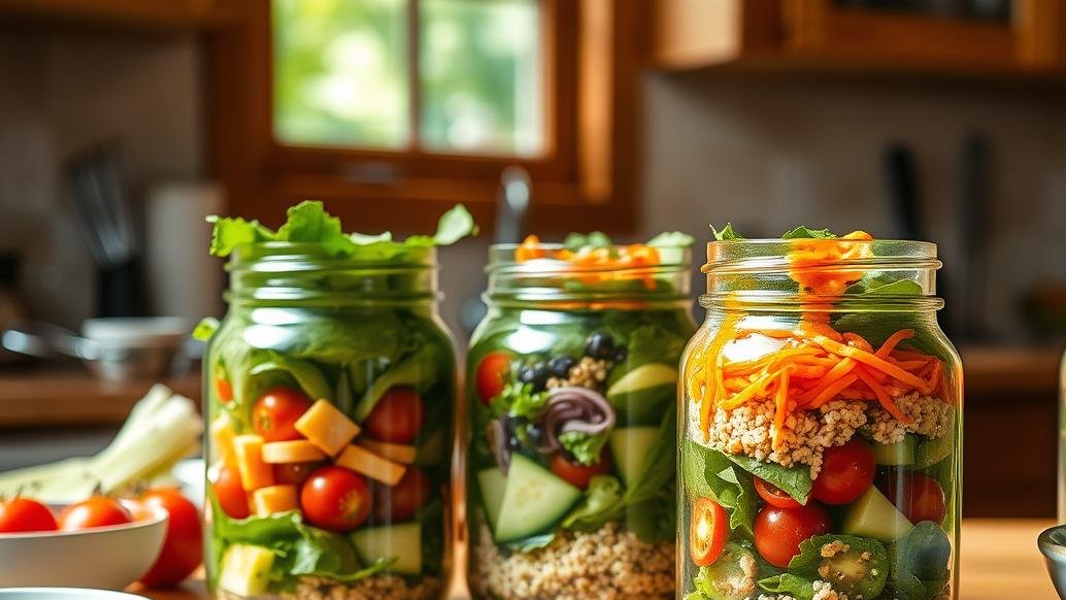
Prompt: How far off is the jar with salad located at [819, 467] from whoever took this picture? I need it in cm.
Response: 61.1

Prompt: Estimate how far the cucumber slice located at [532, 501] lies from pixel [286, 529] in the physical scene. I need it in cm.
Response: 7.7

Prompt: the depth at the cherry tomato located at [175, 539]? I need it in cm.
Response: 78.2

Prompt: what is distance of the cucumber slice located at [532, 501] to the camera
I need it in cm.
Response: 68.7

Prompt: Camera-to-pixel [783, 352] range? I need it in cm.
Response: 61.7

Prompt: what depth is pixel [600, 358] at
I need it in cm.
Response: 68.9

Prompt: dist the cherry tomato located at [175, 539] to the jar with salad located at [819, 467]? I need it in cm.
Response: 28.0

